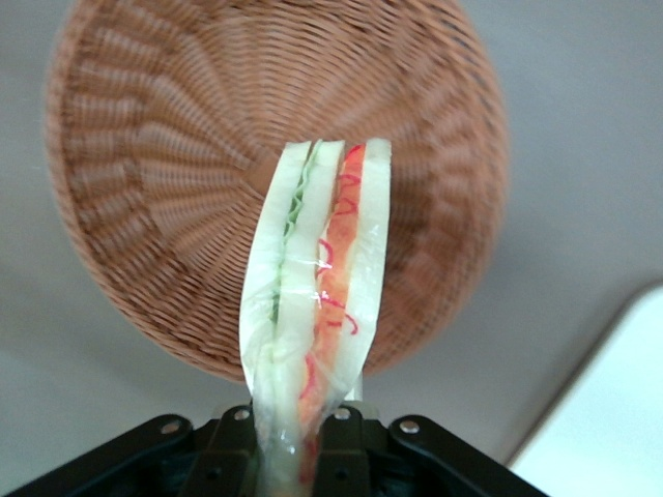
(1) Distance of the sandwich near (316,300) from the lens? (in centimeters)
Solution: 14.8 cm
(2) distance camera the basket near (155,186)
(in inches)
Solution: 12.1 in
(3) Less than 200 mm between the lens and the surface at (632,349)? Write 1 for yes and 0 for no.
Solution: 0
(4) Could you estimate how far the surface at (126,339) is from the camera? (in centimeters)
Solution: 37.3 cm
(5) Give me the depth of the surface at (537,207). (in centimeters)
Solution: 27.7 cm
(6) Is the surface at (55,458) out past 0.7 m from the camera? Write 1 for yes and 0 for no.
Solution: 0
